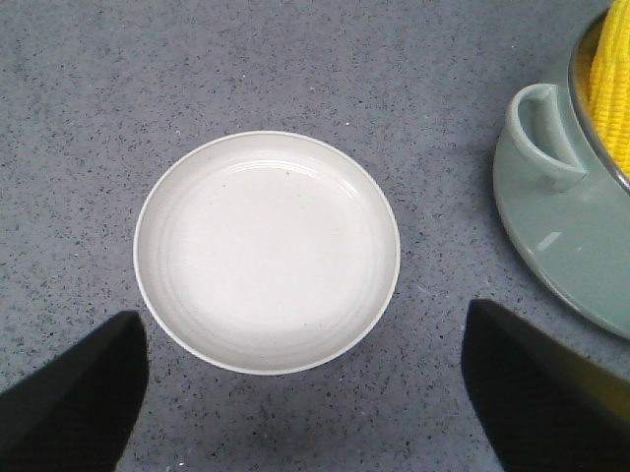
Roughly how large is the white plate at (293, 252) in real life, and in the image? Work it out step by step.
Real size ≈ 19.0 cm
Edge pixels: (134, 252), (399, 252)
Size in pixels = 399 - 134 = 265 px
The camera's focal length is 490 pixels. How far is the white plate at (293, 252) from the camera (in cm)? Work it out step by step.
Depth = focal length × real size / size in pixels = 490 × 19.0 / 265 = 35.1 cm
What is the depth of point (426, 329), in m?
0.363
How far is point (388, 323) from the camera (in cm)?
36.3
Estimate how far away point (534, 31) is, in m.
0.530
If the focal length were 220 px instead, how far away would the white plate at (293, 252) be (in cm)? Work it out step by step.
Depth = focal length × real size / size in pixels = 220 × 19.0 / 265 = 15.8 cm
